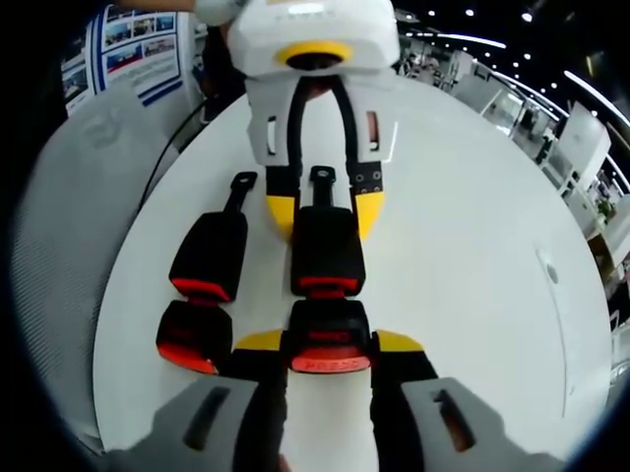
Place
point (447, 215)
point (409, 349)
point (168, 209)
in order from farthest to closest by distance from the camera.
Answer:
point (447, 215) → point (168, 209) → point (409, 349)

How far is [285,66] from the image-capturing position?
79 mm

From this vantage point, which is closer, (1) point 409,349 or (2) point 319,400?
(1) point 409,349

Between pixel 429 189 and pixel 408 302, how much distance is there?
0.167 metres

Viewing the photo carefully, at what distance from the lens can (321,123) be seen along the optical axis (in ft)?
1.105

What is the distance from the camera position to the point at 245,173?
0.223 meters

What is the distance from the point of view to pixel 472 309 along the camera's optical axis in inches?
5.91

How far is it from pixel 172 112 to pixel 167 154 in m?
1.762

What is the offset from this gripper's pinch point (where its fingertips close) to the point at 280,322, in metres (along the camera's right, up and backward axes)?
(-0.034, 0.004, -0.014)

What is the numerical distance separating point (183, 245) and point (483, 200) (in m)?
0.387

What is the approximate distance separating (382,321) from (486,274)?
139 millimetres

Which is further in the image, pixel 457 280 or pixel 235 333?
pixel 457 280

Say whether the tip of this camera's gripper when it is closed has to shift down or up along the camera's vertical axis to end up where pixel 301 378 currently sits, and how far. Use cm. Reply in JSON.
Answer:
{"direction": "down", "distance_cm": 3.0}

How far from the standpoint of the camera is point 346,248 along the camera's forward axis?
0.145 meters

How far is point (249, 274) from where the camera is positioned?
0.159 meters

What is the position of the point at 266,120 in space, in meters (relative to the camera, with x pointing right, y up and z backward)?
(-0.036, 0.078, -0.115)

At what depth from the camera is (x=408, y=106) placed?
1.630 feet

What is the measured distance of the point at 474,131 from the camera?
0.499 meters

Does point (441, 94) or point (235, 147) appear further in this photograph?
point (441, 94)

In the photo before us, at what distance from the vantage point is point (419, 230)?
20.0 centimetres

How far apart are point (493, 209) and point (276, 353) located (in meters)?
0.345

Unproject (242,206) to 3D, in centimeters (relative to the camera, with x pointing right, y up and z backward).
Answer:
(-8.2, 3.5, -20.1)

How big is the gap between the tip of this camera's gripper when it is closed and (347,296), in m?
0.034

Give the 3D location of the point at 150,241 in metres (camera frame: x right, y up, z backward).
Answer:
(-0.185, -0.001, -0.167)

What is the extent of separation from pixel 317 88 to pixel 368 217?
10.3cm

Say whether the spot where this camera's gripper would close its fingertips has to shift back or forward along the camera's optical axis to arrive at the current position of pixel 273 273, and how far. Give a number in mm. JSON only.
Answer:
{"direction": "forward", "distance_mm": 36}

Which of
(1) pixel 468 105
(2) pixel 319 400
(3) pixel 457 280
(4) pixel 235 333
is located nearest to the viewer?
(2) pixel 319 400
